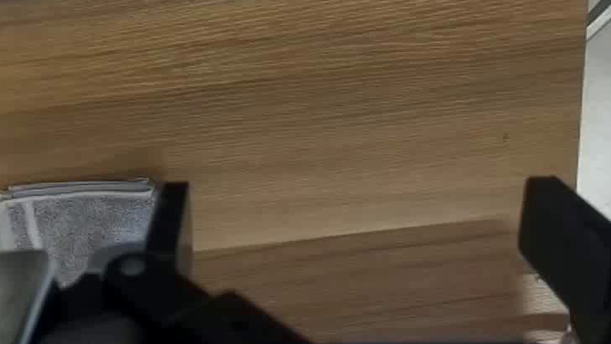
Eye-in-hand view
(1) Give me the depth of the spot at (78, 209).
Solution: 580 mm
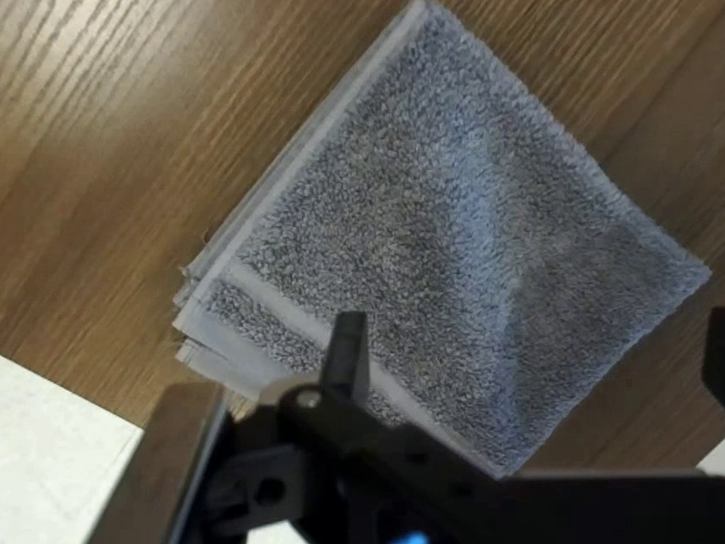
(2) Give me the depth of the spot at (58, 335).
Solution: 285 mm
